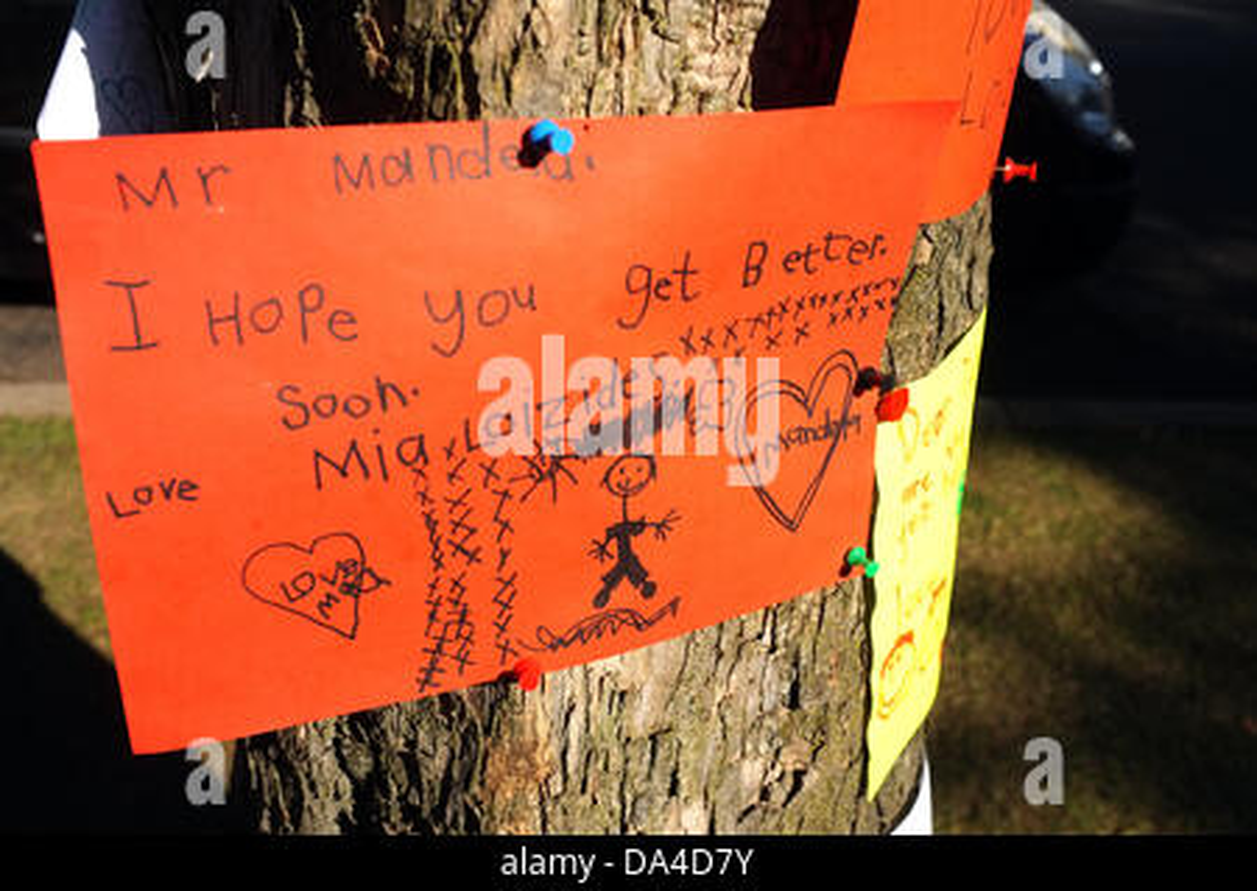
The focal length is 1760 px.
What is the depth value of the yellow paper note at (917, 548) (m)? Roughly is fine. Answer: 0.71 m
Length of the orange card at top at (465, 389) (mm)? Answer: 265 mm
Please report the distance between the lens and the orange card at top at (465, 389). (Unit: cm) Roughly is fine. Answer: 56 cm
